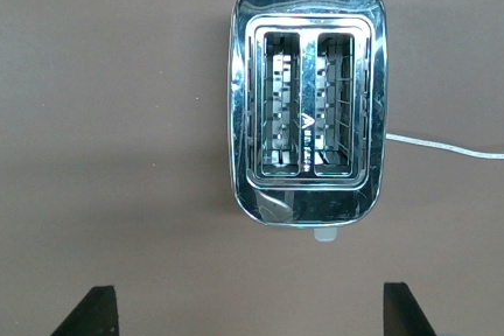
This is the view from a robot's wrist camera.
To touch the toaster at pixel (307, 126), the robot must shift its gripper 4.0 cm to the right, 2.8 cm up and 28.6 cm forward.
